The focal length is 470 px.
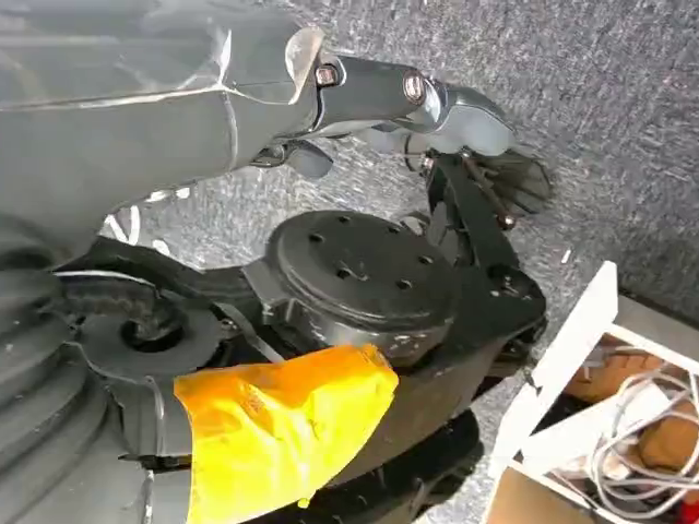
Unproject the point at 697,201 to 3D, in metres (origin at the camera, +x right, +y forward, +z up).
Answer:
(0.461, 0.581, 0.081)

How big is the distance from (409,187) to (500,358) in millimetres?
487

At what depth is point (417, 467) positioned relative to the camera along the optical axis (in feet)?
1.333

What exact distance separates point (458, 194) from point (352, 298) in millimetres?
324

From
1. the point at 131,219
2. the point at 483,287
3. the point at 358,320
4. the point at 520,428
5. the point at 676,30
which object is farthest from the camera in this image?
the point at 131,219

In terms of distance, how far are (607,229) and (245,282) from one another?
0.591 metres

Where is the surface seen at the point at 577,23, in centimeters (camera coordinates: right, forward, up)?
(29.0, 57.2, 30.5)

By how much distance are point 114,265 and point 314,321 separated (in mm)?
91

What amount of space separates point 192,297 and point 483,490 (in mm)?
978

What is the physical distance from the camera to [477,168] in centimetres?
67.5

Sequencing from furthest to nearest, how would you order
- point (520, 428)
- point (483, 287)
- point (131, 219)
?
point (131, 219), point (520, 428), point (483, 287)

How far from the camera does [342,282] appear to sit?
0.776ft

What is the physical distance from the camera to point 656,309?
2.117 feet

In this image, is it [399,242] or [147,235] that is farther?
[147,235]

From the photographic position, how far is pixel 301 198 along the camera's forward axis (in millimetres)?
909

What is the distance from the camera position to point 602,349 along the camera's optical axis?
2.251 feet

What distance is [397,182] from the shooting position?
0.797m

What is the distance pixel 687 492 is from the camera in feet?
2.200

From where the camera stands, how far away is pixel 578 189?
2.129 feet

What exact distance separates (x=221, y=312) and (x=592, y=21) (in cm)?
58.9

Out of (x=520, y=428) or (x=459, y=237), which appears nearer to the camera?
(x=459, y=237)

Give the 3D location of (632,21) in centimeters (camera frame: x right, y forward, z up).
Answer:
(34.6, 54.2, 29.5)

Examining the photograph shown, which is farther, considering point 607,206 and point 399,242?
point 607,206
